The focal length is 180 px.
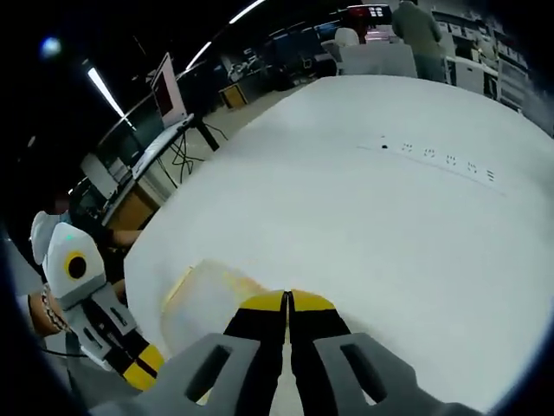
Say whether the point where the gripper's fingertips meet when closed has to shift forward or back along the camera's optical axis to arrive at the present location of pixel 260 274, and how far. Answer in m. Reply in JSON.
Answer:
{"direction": "forward", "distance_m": 0.088}

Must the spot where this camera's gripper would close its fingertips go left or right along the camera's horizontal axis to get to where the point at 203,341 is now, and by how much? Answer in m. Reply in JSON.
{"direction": "left", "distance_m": 0.041}

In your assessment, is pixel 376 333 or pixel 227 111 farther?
pixel 227 111

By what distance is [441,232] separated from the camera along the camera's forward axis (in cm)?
15.2

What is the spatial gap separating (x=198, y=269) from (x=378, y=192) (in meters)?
0.290

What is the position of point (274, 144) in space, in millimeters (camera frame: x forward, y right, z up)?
(419, -22, 159)

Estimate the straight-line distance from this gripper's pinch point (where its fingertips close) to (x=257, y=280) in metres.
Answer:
0.099

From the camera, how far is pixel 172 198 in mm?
479

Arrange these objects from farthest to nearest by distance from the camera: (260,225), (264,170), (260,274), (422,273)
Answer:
1. (264,170)
2. (260,225)
3. (260,274)
4. (422,273)

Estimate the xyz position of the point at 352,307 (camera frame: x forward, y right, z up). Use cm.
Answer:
(15.2, 6.7, -9.4)

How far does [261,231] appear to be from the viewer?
0.850ft

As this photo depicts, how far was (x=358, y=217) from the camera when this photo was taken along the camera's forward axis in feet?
0.701

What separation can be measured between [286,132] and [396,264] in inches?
15.75

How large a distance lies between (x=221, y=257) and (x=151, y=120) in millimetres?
5270

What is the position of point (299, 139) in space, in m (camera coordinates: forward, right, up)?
(0.388, 0.036, 0.158)

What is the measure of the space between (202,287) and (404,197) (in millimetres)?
308

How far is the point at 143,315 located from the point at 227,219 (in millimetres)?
273

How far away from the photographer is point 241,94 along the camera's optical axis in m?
3.983

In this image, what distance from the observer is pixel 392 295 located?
14.2 centimetres

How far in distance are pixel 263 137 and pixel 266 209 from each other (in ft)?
0.906

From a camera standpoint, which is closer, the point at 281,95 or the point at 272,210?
the point at 272,210

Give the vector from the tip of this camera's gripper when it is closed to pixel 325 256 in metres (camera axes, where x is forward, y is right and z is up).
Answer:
(0.072, 0.035, 0.003)

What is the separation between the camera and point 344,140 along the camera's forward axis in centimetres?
32.7

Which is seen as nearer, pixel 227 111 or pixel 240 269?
pixel 240 269

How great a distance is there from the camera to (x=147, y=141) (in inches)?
139.68

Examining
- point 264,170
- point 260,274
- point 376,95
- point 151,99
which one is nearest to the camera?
point 260,274

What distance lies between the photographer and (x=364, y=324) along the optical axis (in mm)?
136
